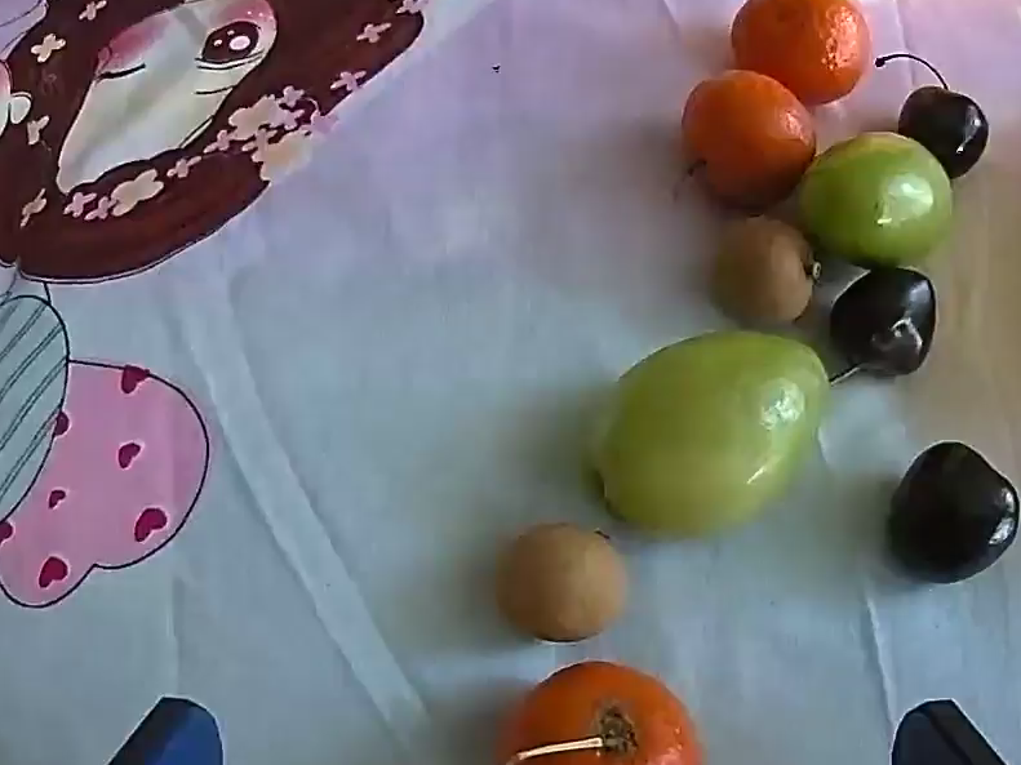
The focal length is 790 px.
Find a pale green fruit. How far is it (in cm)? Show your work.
Position in the image: (711, 423)
Endpoints: (675, 534), (742, 331)
Apparent size = sqrt((742 - 675)**2 + (534 - 331)**2) = 214 px
Physical size ~ 4.3 cm
Distance from the camera = focal length * physical size / apparent size = 790 * 4.3 / 214 = 15.9 cm
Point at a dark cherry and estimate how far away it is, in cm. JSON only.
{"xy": [955, 510], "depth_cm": 15.2}
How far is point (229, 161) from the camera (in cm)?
20.1
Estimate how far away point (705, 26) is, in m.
0.216
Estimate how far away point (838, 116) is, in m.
0.208
